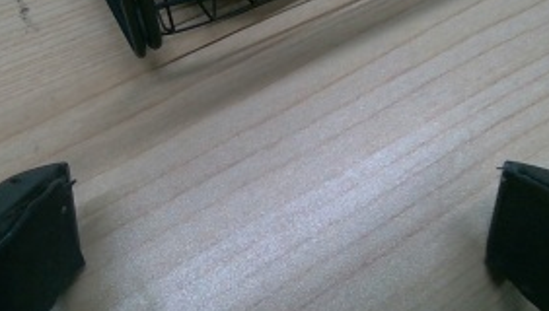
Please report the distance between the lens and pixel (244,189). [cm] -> 11 cm.
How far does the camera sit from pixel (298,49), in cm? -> 13 cm.
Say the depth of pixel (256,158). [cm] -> 11 cm.
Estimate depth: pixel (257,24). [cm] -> 13 cm.
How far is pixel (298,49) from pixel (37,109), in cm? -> 8 cm.
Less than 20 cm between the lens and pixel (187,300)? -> Yep.
